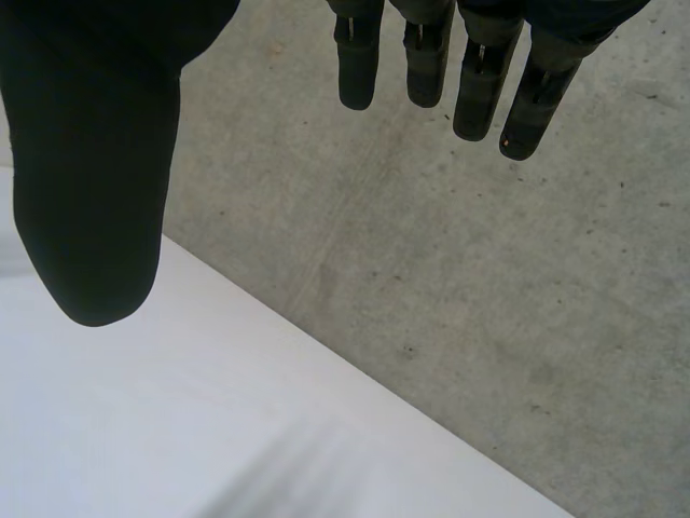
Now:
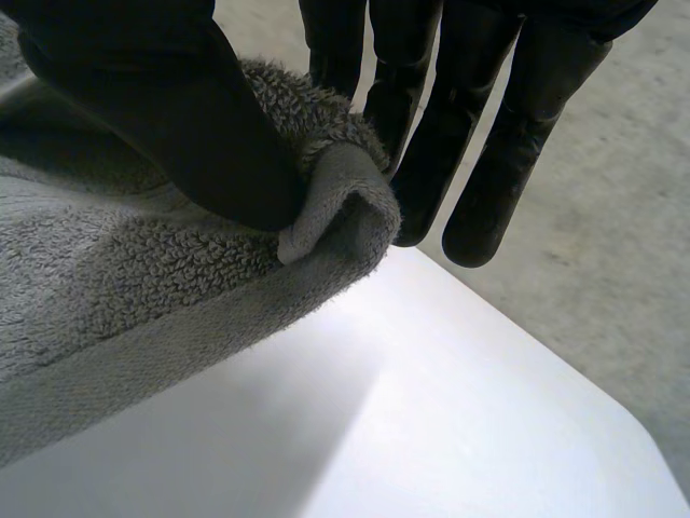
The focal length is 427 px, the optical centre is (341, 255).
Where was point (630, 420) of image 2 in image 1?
out of view
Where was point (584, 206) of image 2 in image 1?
[554, 360]
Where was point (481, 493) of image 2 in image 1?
out of view
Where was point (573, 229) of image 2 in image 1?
[548, 381]
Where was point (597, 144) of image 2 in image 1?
[555, 306]
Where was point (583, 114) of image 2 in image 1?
[539, 282]
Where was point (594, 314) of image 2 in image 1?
[583, 460]
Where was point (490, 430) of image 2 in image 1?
out of view
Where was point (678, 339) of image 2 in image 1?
[667, 483]
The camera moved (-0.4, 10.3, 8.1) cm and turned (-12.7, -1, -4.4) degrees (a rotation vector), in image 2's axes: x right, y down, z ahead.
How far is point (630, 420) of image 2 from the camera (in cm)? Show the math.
Match in image 1: out of view, so can't triangulate
Estimated depth ~ 55.9 cm
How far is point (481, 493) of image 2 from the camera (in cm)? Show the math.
Match in image 1: out of view, so can't triangulate
Estimated depth ~ 26.2 cm
